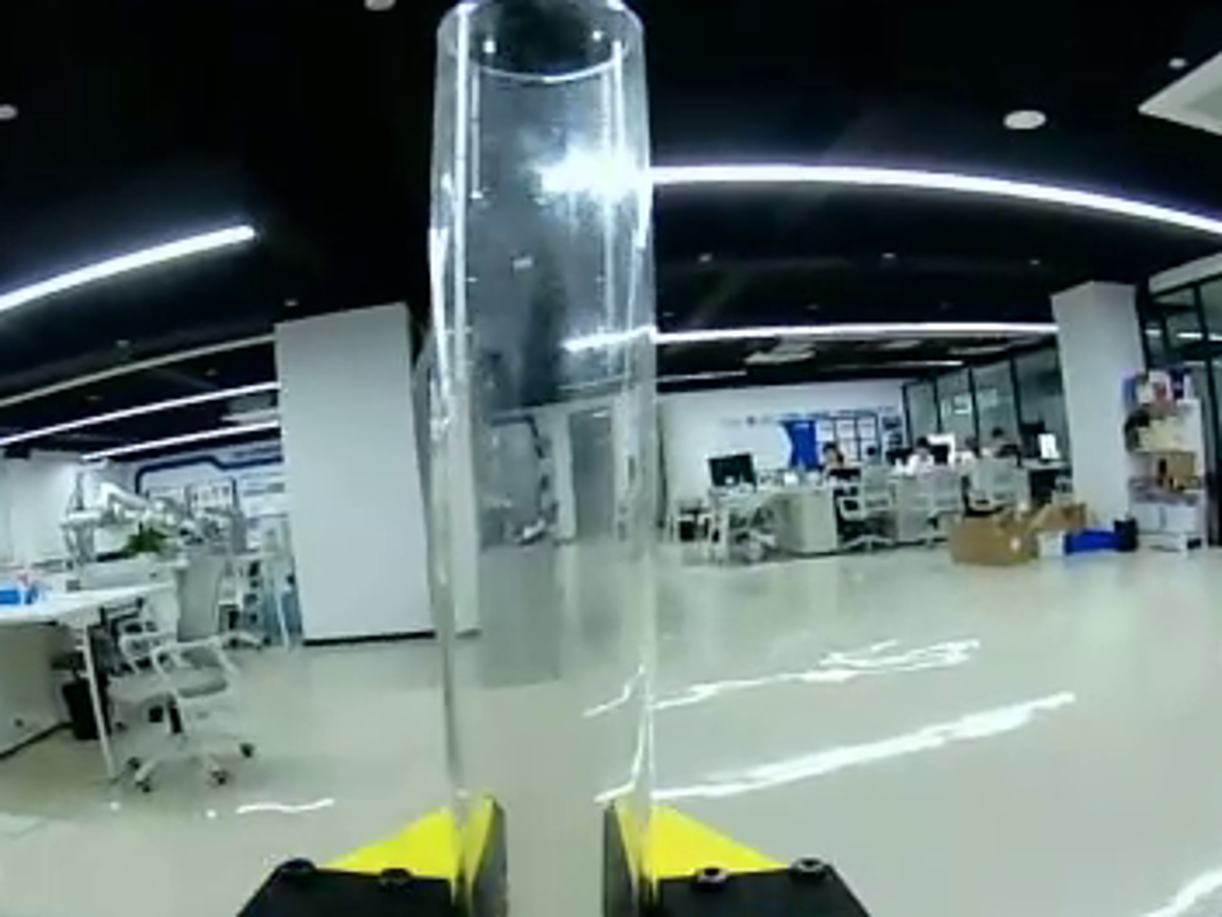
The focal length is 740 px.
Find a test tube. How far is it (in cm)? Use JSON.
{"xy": [539, 178], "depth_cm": 7.6}
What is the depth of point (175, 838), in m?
2.014
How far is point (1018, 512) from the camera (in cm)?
533.4
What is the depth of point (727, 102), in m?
3.149
